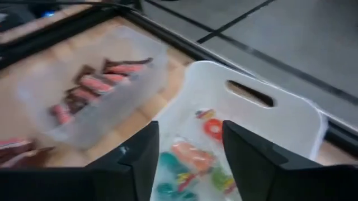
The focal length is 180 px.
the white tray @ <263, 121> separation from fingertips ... 13.1 centimetres
